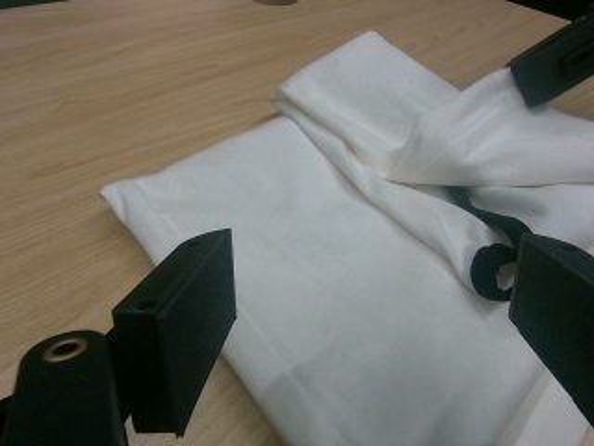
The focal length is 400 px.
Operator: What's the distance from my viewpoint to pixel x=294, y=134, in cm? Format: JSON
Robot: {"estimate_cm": 19.9}
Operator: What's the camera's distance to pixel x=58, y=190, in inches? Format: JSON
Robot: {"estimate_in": 7.9}
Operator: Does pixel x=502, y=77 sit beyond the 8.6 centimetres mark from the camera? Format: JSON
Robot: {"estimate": true}
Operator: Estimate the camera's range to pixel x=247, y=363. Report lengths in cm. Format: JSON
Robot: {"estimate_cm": 12.6}
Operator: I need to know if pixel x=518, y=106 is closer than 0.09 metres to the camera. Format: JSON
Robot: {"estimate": false}
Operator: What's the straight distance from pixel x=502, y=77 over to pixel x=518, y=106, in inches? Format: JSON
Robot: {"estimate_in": 0.6}
